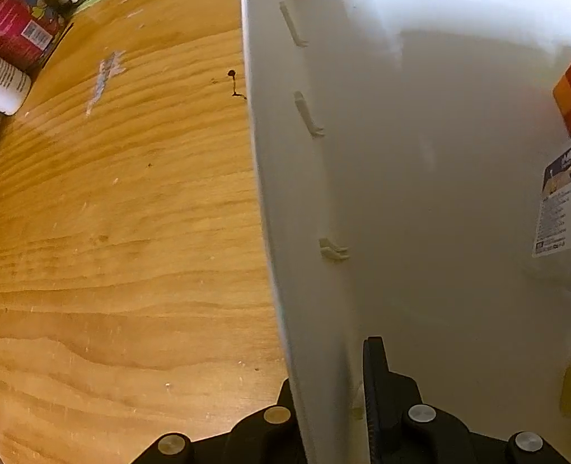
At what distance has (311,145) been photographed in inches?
5.94

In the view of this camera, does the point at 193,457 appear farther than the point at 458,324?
No

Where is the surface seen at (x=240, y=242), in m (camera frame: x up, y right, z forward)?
(-0.005, -0.022, 0.167)

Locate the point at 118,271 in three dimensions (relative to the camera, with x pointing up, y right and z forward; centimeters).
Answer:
(-2.1, -9.9, 18.4)

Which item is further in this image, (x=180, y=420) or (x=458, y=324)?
(x=180, y=420)

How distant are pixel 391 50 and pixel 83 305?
234mm

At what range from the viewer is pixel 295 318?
0.251 feet

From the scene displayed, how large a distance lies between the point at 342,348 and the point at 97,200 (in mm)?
175

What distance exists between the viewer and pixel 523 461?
4.9 centimetres

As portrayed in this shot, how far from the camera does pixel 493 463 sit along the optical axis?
5.5cm

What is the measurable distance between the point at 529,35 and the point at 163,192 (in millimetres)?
238

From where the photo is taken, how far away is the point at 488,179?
0.140m

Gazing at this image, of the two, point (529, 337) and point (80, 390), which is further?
point (80, 390)

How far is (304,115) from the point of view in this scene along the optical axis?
0.147 m

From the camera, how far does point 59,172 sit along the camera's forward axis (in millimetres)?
214

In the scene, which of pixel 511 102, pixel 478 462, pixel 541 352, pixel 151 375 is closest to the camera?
pixel 478 462

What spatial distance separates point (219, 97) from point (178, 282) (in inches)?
4.13

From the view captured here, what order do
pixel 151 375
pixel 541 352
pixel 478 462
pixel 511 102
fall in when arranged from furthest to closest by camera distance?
1. pixel 151 375
2. pixel 511 102
3. pixel 541 352
4. pixel 478 462

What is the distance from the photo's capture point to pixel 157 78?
20.3 centimetres

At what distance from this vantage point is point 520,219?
0.133 m

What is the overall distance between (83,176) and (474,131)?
0.781ft

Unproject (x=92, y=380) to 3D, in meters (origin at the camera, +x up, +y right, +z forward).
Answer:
(-0.088, -0.127, 0.179)
